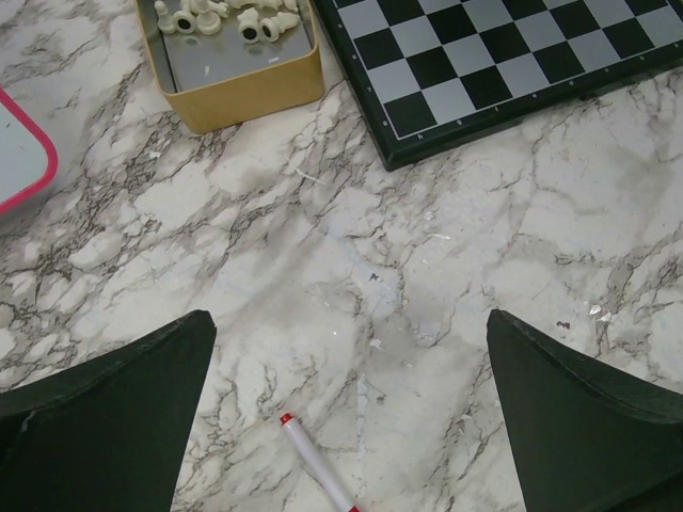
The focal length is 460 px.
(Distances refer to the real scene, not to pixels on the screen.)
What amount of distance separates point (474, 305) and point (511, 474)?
112 millimetres

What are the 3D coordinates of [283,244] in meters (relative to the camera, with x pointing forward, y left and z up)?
(0.341, 0.042, 0.008)

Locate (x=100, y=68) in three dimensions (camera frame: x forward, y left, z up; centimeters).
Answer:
(39.1, 19.7, 15.3)

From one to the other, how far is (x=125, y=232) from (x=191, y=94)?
112 millimetres

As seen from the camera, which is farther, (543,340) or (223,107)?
(223,107)

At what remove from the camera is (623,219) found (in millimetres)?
331

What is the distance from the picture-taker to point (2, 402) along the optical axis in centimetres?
8.1

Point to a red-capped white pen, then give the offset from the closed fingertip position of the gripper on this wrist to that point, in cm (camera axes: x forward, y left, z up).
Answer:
[315, 464], offset (14.3, 1.9, -11.2)

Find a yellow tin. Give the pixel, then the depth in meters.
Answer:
[247, 90], 0.336 meters

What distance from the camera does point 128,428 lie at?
3.87 inches

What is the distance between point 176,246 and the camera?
34.5 cm

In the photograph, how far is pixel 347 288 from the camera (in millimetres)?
329

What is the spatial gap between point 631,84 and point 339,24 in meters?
0.241

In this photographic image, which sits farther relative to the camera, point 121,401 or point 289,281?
point 289,281

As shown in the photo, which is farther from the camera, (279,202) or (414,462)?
(279,202)

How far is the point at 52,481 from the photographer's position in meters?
0.076

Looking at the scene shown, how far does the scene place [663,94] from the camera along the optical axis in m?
0.357

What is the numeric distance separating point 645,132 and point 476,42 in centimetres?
15.1

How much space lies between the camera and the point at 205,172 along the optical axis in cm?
36.0

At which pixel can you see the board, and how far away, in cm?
[512,54], 35.4 cm
